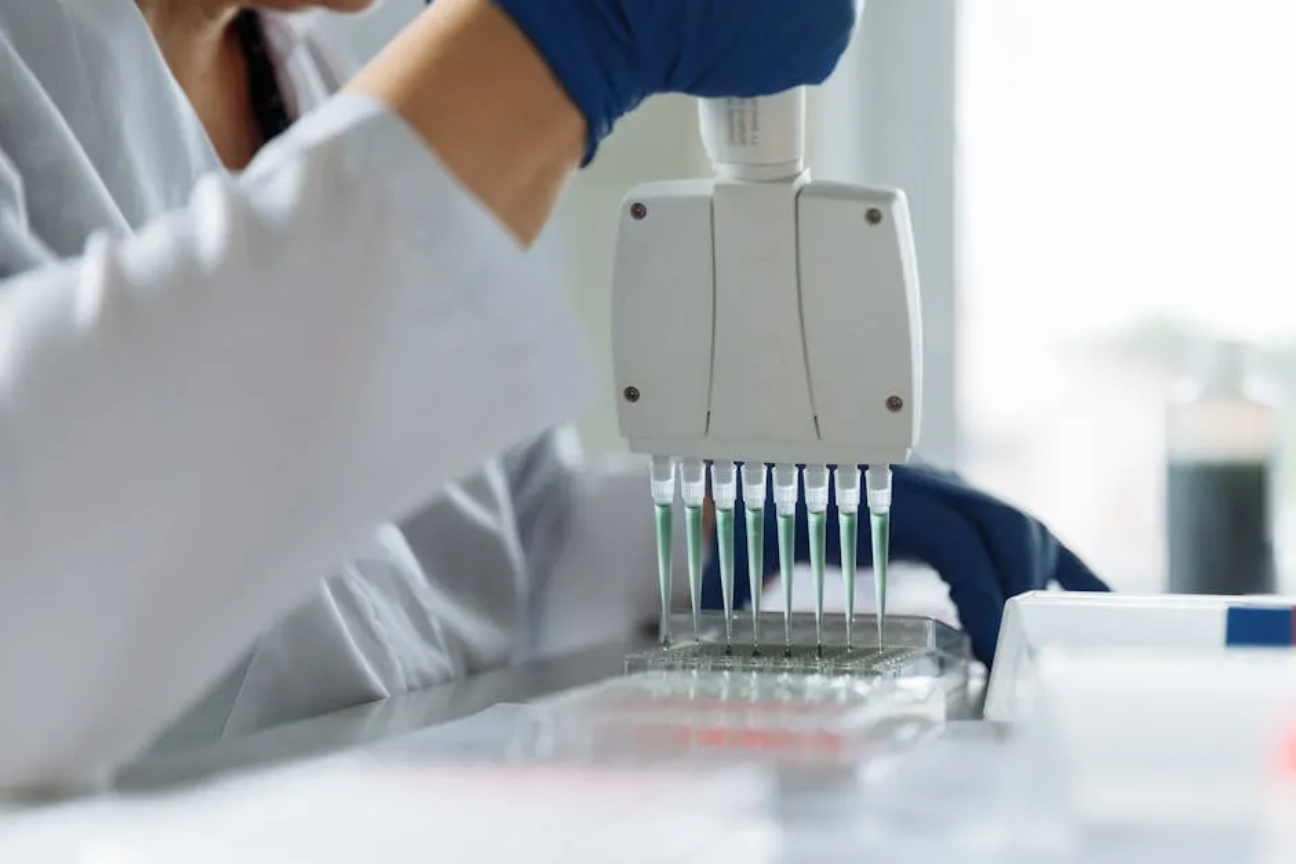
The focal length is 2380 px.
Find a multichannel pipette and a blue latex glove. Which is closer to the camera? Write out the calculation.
Multichannel pipette: at (765, 342), depth ~ 64.5 cm
Blue latex glove: at (940, 543), depth ~ 78.5 cm
Compare the depths: 64.5 < 78.5
Closer to the camera: multichannel pipette
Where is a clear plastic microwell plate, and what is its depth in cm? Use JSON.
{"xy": [730, 717], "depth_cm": 61.7}
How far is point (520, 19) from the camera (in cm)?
59.9
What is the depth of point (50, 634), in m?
0.566
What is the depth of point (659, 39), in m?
0.621
